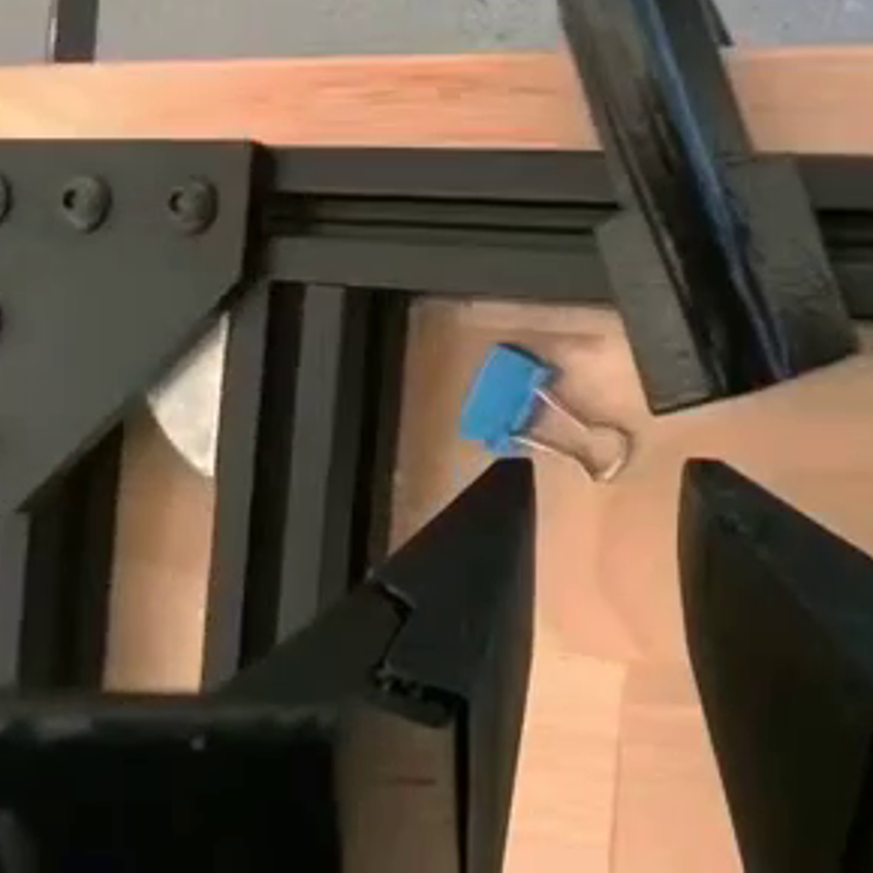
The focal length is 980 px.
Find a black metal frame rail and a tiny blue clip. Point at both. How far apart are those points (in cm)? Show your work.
Black metal frame rail: at (118, 239), depth ≈ 14.9 cm
Tiny blue clip: at (504, 401), depth ≈ 14.6 cm
Gap in the image plane ≈ 6.4 cm
Depth gap = 14.9 − 14.6 = 0.3 cm
Straight-line distance = √(gap in the image plane² + depth gap²) = √(6.4² + 0.3²) = 6.4 cm
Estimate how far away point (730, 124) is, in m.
0.111
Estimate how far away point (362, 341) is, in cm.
14.4
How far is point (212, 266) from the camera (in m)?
0.143
